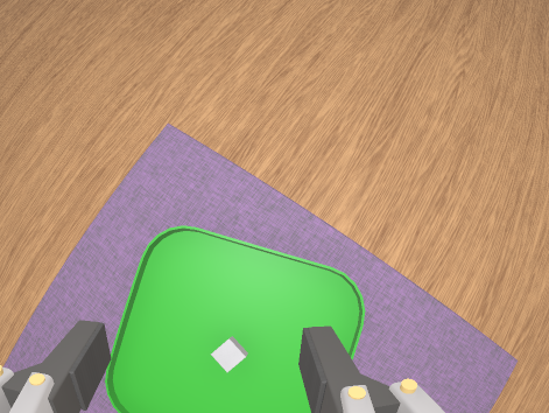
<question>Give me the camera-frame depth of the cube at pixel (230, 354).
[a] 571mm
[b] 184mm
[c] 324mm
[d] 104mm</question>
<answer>c</answer>
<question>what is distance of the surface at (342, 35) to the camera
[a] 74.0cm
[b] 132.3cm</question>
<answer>b</answer>
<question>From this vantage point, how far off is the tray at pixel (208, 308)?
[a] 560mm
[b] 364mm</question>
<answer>b</answer>
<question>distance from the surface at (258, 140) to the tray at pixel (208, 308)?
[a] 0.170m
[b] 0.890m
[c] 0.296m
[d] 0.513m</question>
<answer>b</answer>
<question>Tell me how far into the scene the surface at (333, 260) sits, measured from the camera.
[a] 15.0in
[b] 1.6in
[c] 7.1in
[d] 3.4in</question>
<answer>a</answer>
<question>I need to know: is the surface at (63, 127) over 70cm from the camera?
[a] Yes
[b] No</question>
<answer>a</answer>
